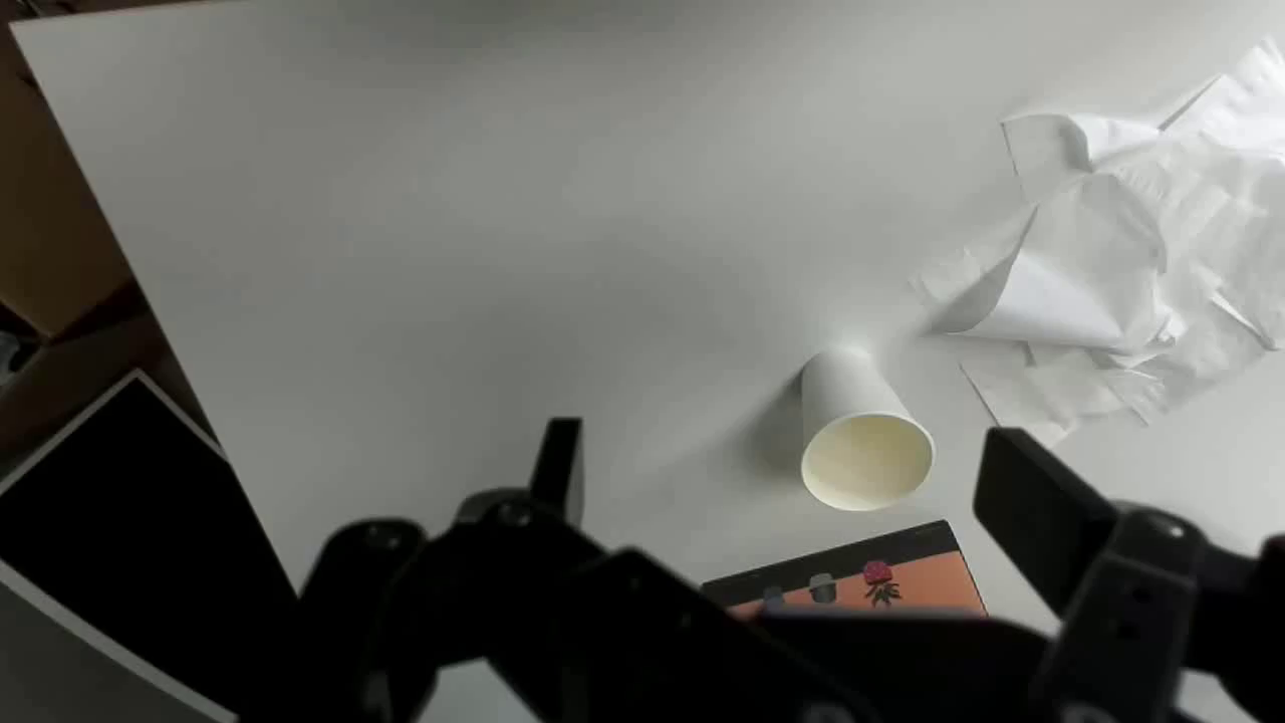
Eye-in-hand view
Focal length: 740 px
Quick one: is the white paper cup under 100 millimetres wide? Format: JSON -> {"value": true}
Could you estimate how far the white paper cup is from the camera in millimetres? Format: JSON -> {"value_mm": 557}
